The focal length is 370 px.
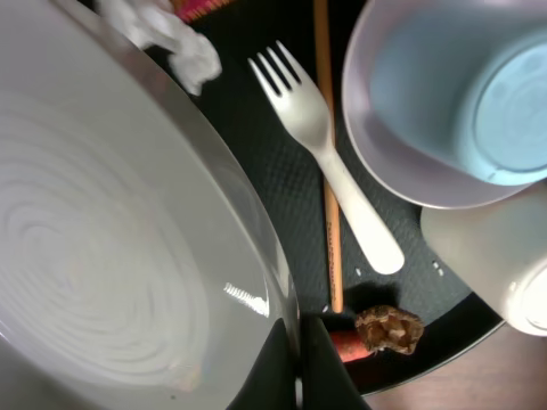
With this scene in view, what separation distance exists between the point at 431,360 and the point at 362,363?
0.171 feet

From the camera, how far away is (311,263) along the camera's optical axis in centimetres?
24.6

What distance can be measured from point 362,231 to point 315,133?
0.07m

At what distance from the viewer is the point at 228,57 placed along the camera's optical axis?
0.19 m

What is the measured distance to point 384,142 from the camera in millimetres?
177

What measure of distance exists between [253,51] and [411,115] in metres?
0.09

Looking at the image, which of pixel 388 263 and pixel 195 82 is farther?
pixel 388 263

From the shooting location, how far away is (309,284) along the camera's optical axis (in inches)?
9.99

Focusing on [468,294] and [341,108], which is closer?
[341,108]

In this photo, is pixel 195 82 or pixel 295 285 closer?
pixel 195 82

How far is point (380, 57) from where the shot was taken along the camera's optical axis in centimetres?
16.3

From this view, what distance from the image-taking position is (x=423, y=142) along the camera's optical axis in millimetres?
148

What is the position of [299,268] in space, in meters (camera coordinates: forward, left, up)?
(0.248, -0.018, -0.042)

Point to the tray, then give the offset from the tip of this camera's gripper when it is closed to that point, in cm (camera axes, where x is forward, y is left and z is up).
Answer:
(269, 171), offset (12.3, 0.9, 5.4)

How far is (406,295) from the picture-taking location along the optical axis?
258 mm

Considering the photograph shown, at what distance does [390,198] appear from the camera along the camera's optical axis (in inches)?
8.92

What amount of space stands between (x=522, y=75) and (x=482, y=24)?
0.86 inches

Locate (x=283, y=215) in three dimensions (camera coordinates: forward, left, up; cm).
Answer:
(23.1, -0.6, -0.7)
